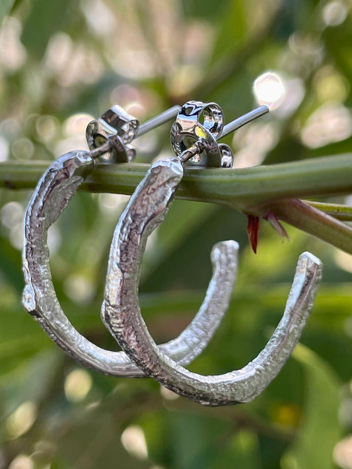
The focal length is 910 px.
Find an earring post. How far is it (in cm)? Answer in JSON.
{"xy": [243, 121], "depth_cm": 7.9}
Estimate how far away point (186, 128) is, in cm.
7.6
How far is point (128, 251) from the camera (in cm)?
6.9
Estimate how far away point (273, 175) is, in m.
0.07
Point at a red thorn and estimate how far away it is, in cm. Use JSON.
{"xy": [253, 231], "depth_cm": 7.5}
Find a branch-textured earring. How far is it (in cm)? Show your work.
Pixel: (128, 276)
Endpoints: (178, 115), (223, 402)
Size in pixels = sqrt((223 - 178)^2 + (402 - 115)^2) = 291 px
Actual size ≈ 2.3 cm
Distance = focal length * actual size / size in pixels = 910 * 2.3 / 291 = 7.2 cm
